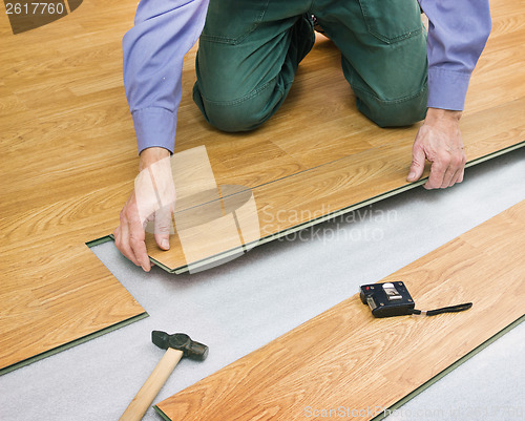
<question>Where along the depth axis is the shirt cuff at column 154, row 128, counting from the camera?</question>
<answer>It's roughly 1.51 m from the lens.</answer>
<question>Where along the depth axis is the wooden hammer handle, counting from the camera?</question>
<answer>It's roughly 1.27 m from the lens.</answer>
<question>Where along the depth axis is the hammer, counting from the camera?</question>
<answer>It's roughly 1.29 m from the lens.</answer>
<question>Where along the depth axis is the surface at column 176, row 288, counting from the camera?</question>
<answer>It's roughly 1.46 m from the lens.</answer>
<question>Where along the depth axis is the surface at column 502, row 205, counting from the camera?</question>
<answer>It's roughly 1.63 m from the lens.</answer>
